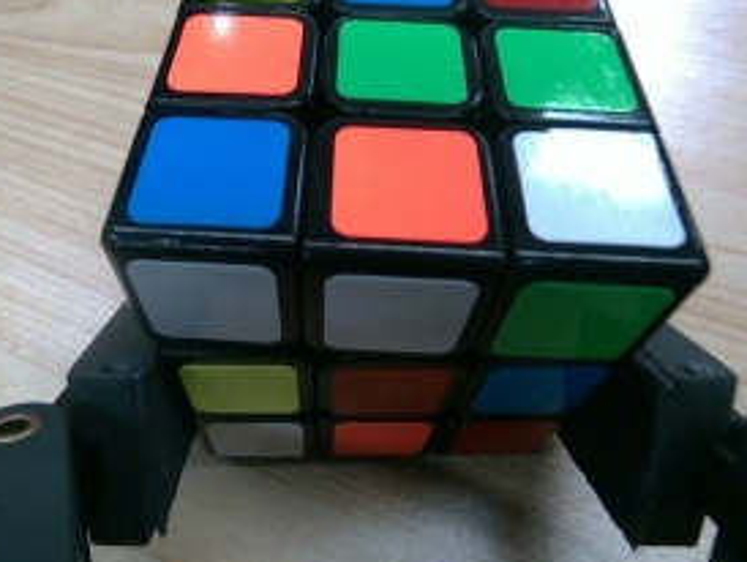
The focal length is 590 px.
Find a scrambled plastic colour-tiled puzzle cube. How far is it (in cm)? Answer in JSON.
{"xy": [402, 244], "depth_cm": 5.3}
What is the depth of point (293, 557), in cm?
9.4
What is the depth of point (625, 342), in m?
0.062
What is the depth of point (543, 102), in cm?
6.1
